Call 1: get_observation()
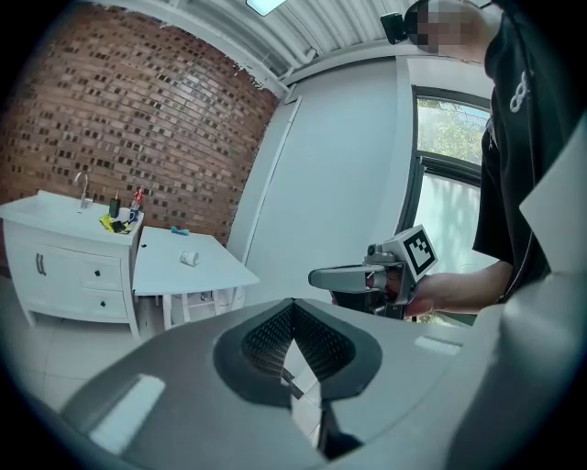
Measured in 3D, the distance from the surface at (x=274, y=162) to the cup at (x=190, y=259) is 997 mm.
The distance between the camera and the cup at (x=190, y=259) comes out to 594 mm.
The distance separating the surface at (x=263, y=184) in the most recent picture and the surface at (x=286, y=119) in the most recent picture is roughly 731 mm.
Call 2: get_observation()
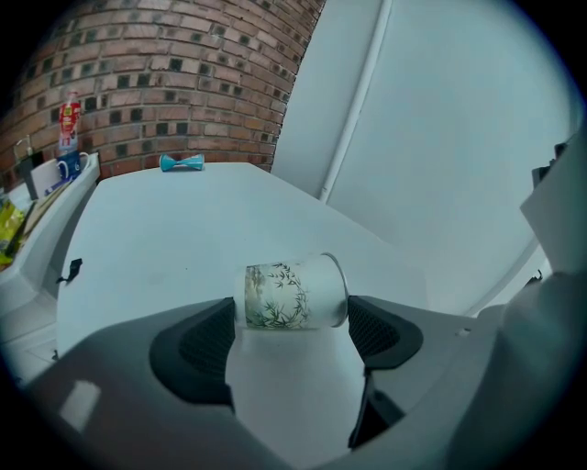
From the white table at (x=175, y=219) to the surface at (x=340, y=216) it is 398 mm.
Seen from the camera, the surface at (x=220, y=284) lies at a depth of 140 mm.
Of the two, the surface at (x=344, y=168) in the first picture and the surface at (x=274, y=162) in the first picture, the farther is the surface at (x=274, y=162) in the first picture.
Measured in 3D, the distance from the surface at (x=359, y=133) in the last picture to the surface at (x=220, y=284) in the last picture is 668 mm.
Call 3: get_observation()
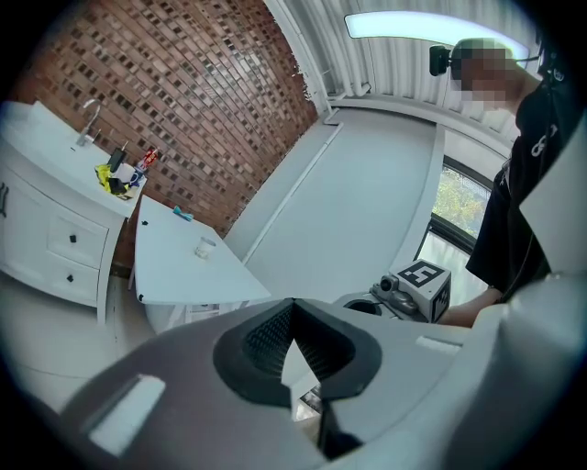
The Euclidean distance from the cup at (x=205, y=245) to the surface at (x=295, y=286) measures 611 mm.
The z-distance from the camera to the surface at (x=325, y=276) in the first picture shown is 182 mm.
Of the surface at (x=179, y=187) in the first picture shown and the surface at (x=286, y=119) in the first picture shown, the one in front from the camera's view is the surface at (x=179, y=187) in the first picture shown.
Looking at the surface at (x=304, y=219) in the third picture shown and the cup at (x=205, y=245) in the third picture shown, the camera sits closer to the cup at (x=205, y=245) in the third picture shown.
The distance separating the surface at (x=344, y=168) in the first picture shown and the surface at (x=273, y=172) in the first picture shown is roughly 630 mm.
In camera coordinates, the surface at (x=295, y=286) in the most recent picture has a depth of 886 mm.
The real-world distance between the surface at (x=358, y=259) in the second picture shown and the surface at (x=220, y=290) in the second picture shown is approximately 242 mm.
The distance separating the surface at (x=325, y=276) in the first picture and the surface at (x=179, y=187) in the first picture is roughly 1335 mm.
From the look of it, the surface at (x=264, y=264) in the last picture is 1036 mm from the camera.
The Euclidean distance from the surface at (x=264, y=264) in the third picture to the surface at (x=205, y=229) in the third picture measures 532 mm.
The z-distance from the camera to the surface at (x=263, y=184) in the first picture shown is 1208 mm.
